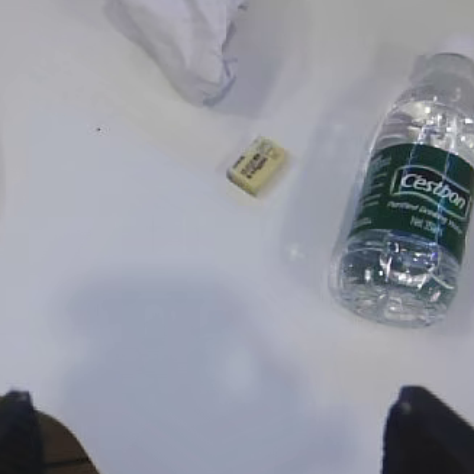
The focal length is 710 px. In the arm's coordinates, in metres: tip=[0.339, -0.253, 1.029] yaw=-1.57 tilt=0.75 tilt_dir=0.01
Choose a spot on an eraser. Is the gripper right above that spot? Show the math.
Eraser: at (255, 165)
Going straight down, the gripper lands at: (210, 470)
Error right in the image ≈ 0.029 m
Error up in the image ≈ 0.171 m
Image right, in the arm's axes = (cos(yaw), sin(yaw)) = (cos(-1.57), sin(-1.57)) = (0.001, -1.000)
Image up, in the arm's axes = (-sin(yaw), cos(yaw)) = (1.000, 0.001)
Move = error right · image right + error up · image up = 0.029 · (0.001, -1.000) + 0.171 · (1.000, 0.001) = (0.171, -0.029) m
Goal = tip + move = (0.339, -0.253) + (0.171, -0.029) = (0.510, -0.282) m
Distance to move = √(0.171² + (-0.029)²) = 0.173 m
Lined up (within 0.02 m)? 0.173 ≥ 0.02, so no
